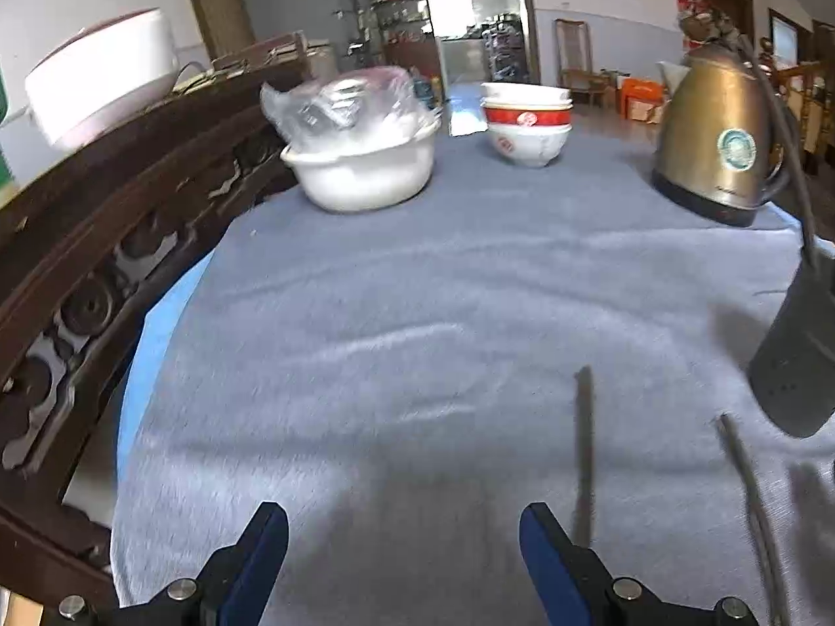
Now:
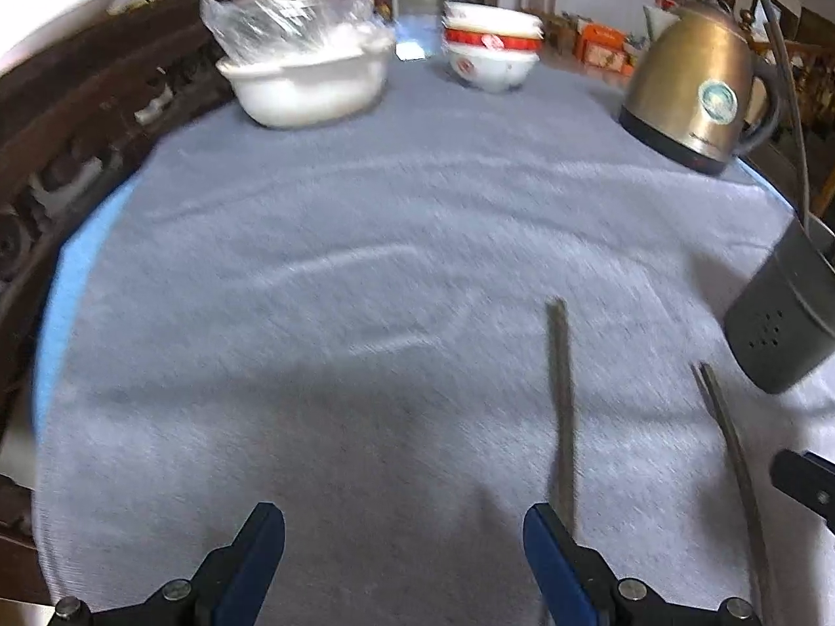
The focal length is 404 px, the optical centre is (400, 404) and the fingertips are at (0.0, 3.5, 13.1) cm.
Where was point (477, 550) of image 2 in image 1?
[499, 591]
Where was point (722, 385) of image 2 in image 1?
[743, 435]
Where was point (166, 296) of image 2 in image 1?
[240, 365]
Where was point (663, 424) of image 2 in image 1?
[682, 476]
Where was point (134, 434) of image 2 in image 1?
[208, 480]
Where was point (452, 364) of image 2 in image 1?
[487, 429]
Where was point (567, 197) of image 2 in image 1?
[597, 268]
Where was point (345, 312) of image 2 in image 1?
[395, 385]
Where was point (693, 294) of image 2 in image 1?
[717, 349]
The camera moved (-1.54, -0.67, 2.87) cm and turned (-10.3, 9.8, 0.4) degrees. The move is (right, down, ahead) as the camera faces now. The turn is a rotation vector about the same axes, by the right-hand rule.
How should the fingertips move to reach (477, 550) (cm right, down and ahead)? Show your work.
Same point in image 1: (499, 591)
Lens distortion: too large to triangulate
Depth ≈ 15.0 cm
Right of the camera ≈ 3.0 cm
Down from the camera ≈ 5.8 cm
Offset = (right, down, depth) - fingertips = (3.0, 5.8, 15.0) - (0.0, 3.5, 13.1) = (3.0, 2.3, 1.9) cm
If I closed now, would that point be between the fingertips? no
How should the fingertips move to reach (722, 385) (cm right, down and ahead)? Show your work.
Same point in image 1: (743, 435)
Lens distortion: too large to triangulate
Depth ≈ 18.2 cm
Right of the camera ≈ 19.0 cm
Down from the camera ≈ -1.1 cm
Offset = (right, down, depth) - fingertips = (19.0, -1.1, 18.2) - (0.0, 3.5, 13.1) = (19.0, -4.6, 5.1) cm
If I closed now, would that point be between the fingertips? no
